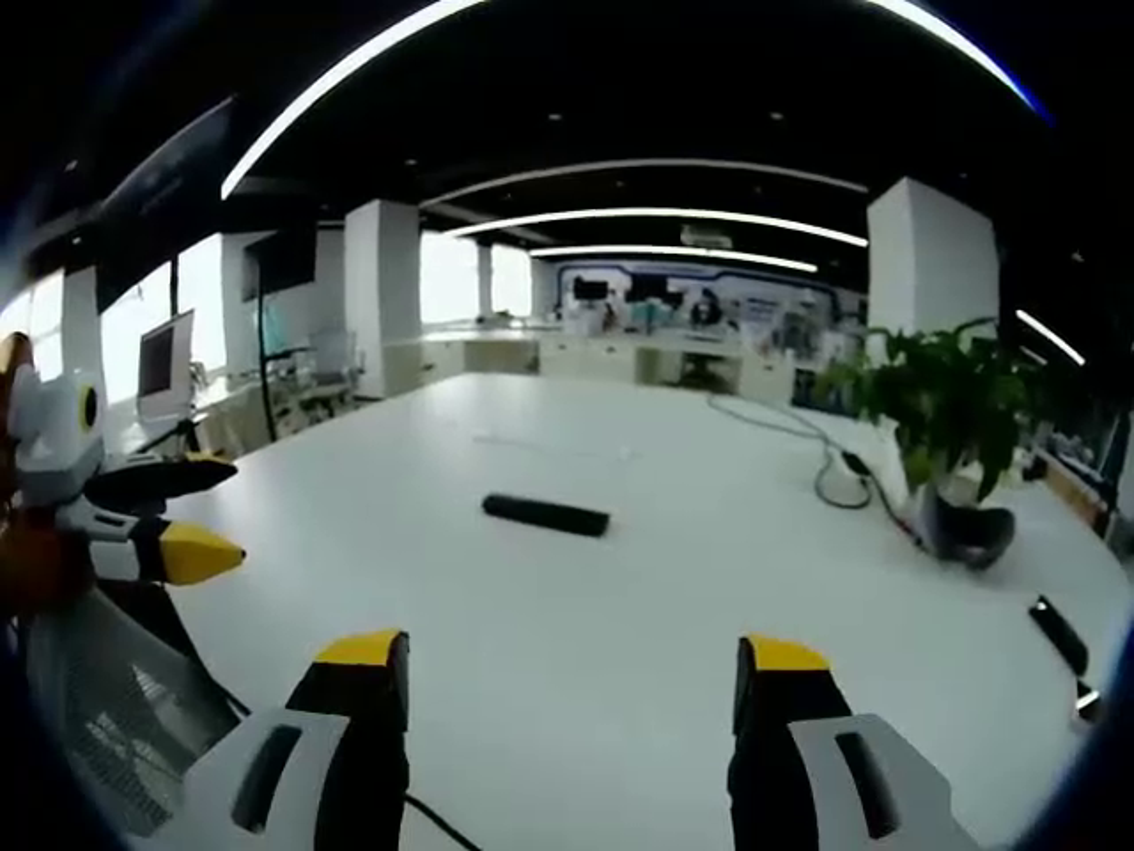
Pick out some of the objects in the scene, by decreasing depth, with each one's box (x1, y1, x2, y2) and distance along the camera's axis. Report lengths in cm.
1. computer monitor: [625, 273, 670, 303]; 496.8 cm
2. computer monitor: [572, 278, 610, 301]; 472.7 cm
3. office chair: [677, 353, 732, 394]; 359.6 cm
4. office chair: [301, 330, 360, 422]; 280.3 cm
5. computer monitor: [243, 223, 317, 301]; 126.0 cm
6. black power cable: [705, 394, 911, 535]; 75.7 cm
7. black rectangular bar: [482, 495, 610, 537]; 42.3 cm

